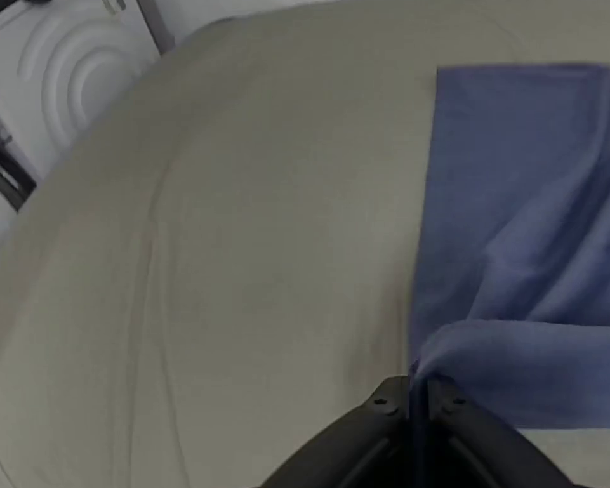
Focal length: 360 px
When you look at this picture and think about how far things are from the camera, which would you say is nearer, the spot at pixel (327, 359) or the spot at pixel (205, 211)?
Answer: The spot at pixel (327, 359).
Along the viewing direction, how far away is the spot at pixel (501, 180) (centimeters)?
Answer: Approx. 23.4 cm.
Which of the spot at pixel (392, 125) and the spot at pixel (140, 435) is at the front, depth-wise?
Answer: The spot at pixel (140, 435).
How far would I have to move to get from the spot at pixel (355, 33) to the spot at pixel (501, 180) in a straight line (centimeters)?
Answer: Approx. 43.2 cm.
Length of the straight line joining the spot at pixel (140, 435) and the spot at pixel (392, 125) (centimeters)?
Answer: Approx. 33.6 cm.
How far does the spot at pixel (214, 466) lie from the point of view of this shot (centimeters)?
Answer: Approx. 19.3 cm.
